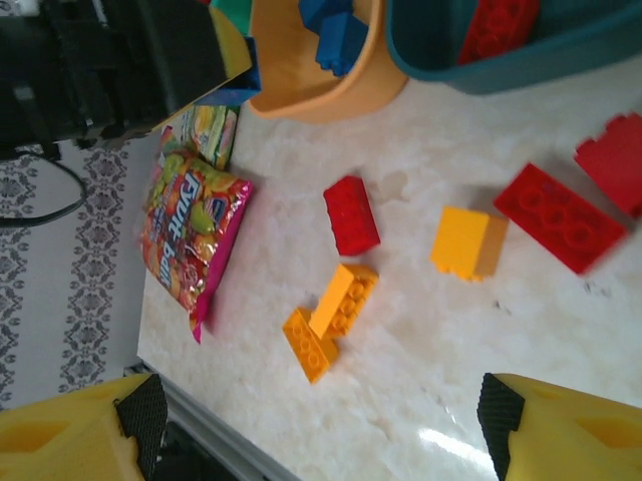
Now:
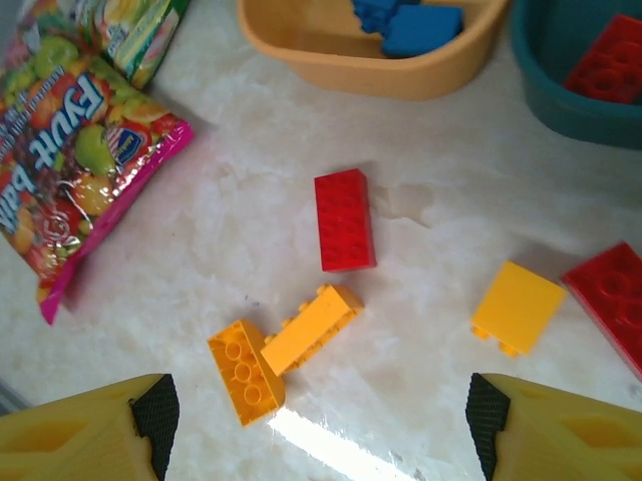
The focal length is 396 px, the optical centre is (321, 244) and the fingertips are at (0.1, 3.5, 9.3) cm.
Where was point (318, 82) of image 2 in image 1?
[318, 121]
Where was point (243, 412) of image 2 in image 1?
[309, 375]
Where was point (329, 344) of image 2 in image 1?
[361, 312]
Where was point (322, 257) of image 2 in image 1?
[337, 246]
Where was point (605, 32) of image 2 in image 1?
[477, 9]
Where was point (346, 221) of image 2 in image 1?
[347, 214]
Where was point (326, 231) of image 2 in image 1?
[336, 226]
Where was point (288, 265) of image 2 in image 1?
[326, 261]
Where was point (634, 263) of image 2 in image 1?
[541, 177]
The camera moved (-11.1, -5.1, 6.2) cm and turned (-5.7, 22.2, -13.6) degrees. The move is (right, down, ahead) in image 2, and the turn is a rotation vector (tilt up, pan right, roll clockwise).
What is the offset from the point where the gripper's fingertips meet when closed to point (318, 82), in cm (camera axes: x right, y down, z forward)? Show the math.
Match in image 1: (318, 121)
Lens distortion: small
Without the rotation = (318, 121) rotated by (5.7, -22.2, 13.6) degrees = (193, 50)
Disparity in x = 193 − 318 = -125 px
Pixels from centre = 193 − 321 = -128 px
Depth = (focal length × move right − pixels from centre × move ahead) / disparity = (396 × (-11.1) − (-128) × 6.2) / (-125) = (-4395.6 − (-793.6)) / (-125) = -3602 / (-125) = 28.8 cm
Right of the camera = (x − centre x) × depth / focal length = (318 − 321) × 28.8 / 396 = -0.2 cm
Down from the camera = (y − centre y) × depth / focal length = (82 − 244) × 28.8 / 396 = -11.8 cm
Offset = (right, down, depth) − fingertips = (-0.2, -11.8, 28.8) − (0.1, 3.5, 9.3) = (-0.3, -15.3, 19.5) cm
Would the fingertips close on that exact spot? no
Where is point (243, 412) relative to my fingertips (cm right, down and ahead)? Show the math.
Match in image 1: (309, 375)
Lens distortion: small
Without the rotation = (309, 375) rotated by (5.7, -22.2, 13.6) degrees = (120, 318)
Disparity in x = 120 − 243 = -123 px
Pixels from centre = 120 − 321 = -201 px
Depth = (focal length × move right − pixels from centre × move ahead) / disparity = (396 × (-11.1) − (-201) × 6.2) / (-123) = (-4395.6 − (-1246.2)) / (-123) = -3149.4 / (-123) = 25.6 cm
Right of the camera = (x − centre x) × depth / focal length = (243 − 321) × 25.6 / 396 = -5.0 cm
Down from the camera = (y − centre y) × depth / focal length = (412 − 244) × 25.6 / 396 = 10.9 cm
Offset = (right, down, depth) − fingertips = (-5.0, 10.9, 25.6) − (0.1, 3.5, 9.3) = (-5.1, 7.4, 16.3) cm
Would the fingertips close on that exact spot? no
